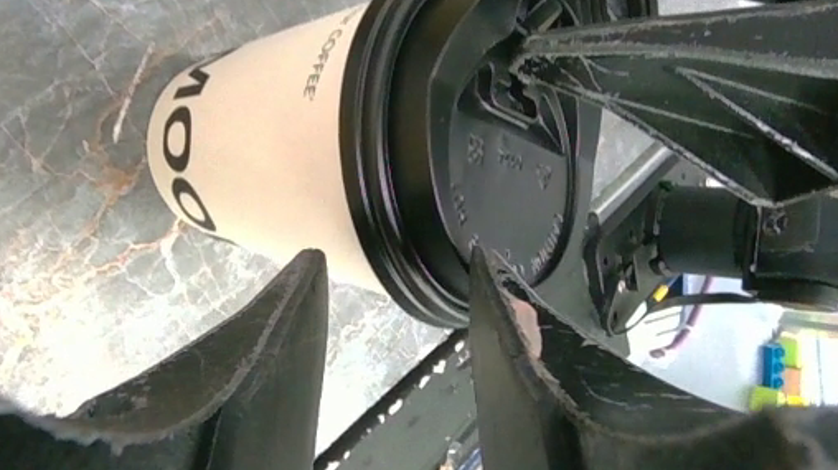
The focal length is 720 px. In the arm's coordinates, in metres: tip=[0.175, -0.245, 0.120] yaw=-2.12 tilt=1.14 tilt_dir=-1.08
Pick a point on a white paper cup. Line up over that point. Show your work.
White paper cup: pixel (347, 141)
Spot straight below the gripper: (394, 264)
Error right in the image: about -0.010 m
Error up in the image: about 0.026 m
Image right, in the arm's axes = (cos(yaw), sin(yaw)) = (cos(-2.12), sin(-2.12)) = (-0.522, -0.853)
Image up, in the arm's axes = (-sin(yaw), cos(yaw)) = (0.853, -0.522)
Move = error right * image right + error up * image up = -0.010 * (-0.522, -0.853) + 0.026 * (0.853, -0.522) = (0.027, -0.005) m
Target = tip + move = (0.175, -0.245) + (0.027, -0.005) = (0.202, -0.250) m
Length of the move = sqrt(0.027^2 + (-0.005)^2) = 0.027 m
Already lined up (within 0.02 m)? 0.027 >= 0.02, so no
